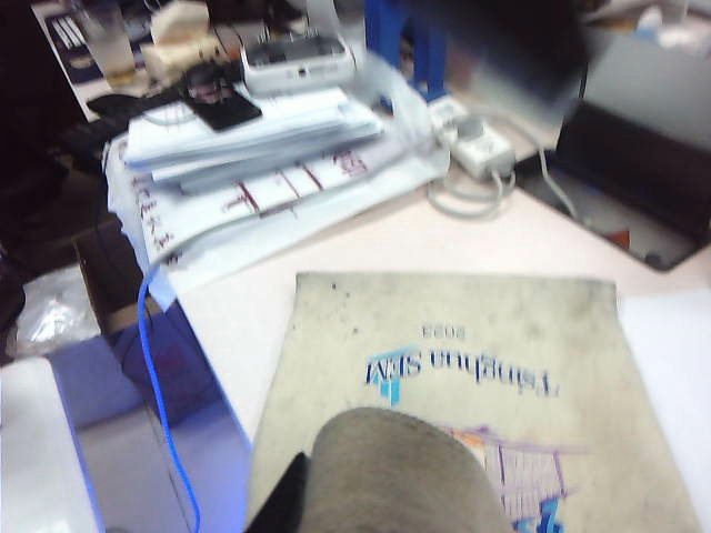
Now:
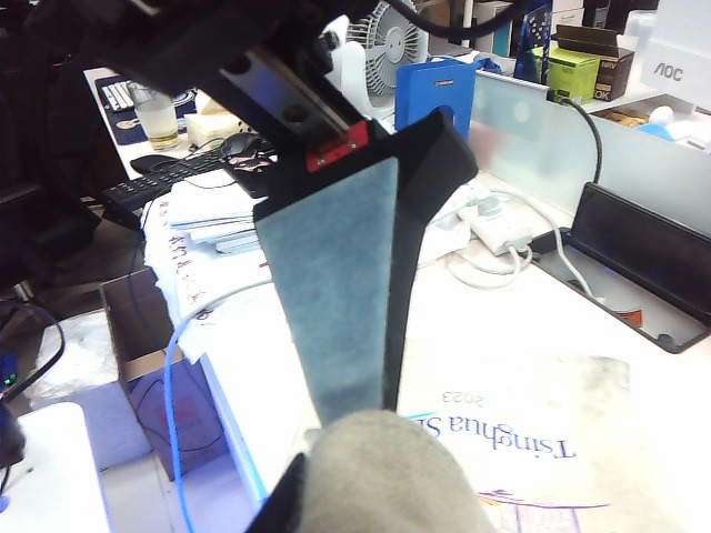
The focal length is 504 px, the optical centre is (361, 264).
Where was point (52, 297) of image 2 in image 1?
[28, 253]
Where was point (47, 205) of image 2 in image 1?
[9, 158]
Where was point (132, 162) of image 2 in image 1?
[89, 103]
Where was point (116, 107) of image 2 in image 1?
[69, 45]
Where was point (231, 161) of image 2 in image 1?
[192, 94]
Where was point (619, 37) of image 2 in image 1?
out of view
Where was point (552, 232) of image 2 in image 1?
[537, 154]
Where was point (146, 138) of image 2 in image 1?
[102, 76]
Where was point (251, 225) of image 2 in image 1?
[216, 162]
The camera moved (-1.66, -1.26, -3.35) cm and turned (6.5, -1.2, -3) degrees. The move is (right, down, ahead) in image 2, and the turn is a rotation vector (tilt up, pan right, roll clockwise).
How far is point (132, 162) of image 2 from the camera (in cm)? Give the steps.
In image 1: (89, 103)
Lens distortion: small
Without the rotation = (89, 103) rotated by (-6.5, 1.2, 3) degrees = (117, 152)
Parallax in x = 117 - 132 = -15 px
Pixels from centre = 117 - 361 = -244 px
Depth = (focal length · move right - pixels from centre · move ahead) / parallax = (504 · (-1.66) - (-244) · (-3.35)) / (-15) = (-836.64 - 817.4) / (-15) = -1654.04 / (-15) = 110.3 cm
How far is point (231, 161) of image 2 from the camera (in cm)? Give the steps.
In image 1: (192, 94)
Lens distortion: small
Without the rotation = (192, 94) rotated by (-6.5, 1.2, 3) degrees = (216, 149)
Parallax in x = 216 - 231 = -15 px
Pixels from centre = 216 - 361 = -145 px
Depth = (focal length · move right - pixels from centre · move ahead) / parallax = (504 · (-1.66) - (-145) · (-3.35)) / (-15) = (-836.64 - 485.75) / (-15) = -1322.39 / (-15) = 88.2 cm
